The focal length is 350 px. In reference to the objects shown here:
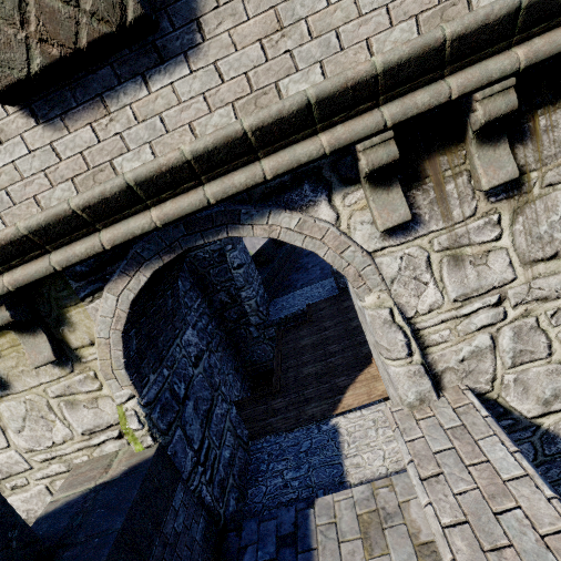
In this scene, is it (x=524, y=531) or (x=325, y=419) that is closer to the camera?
(x=524, y=531)

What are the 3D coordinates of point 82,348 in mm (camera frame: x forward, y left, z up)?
(4033, 2245, -781)

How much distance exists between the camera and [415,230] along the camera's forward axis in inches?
140

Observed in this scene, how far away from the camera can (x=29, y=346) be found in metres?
3.90

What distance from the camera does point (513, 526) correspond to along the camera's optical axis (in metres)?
2.55

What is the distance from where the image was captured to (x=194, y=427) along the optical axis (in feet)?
16.6

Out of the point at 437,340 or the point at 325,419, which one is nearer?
the point at 437,340

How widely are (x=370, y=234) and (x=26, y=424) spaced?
4693mm

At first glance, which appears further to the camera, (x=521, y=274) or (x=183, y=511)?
(x=183, y=511)

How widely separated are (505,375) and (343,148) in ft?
10.4

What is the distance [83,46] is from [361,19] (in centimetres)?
198

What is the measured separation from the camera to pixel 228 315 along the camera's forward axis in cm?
1254

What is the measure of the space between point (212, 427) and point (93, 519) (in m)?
2.25

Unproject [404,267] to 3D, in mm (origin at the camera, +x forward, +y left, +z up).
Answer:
(3678, -1288, 127)

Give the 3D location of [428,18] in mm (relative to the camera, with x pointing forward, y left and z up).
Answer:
(2638, -1084, 1911)

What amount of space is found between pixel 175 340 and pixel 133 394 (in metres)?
1.43

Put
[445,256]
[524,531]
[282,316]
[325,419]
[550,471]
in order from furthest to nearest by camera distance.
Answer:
[325,419], [282,316], [550,471], [445,256], [524,531]

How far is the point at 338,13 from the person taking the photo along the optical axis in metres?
2.64

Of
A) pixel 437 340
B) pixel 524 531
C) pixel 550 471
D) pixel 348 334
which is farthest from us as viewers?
pixel 348 334

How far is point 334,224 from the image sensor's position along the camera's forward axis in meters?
3.56

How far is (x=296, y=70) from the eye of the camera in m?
2.75

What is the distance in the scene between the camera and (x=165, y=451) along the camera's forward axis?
4.26 meters

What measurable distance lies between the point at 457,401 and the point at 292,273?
44.9ft
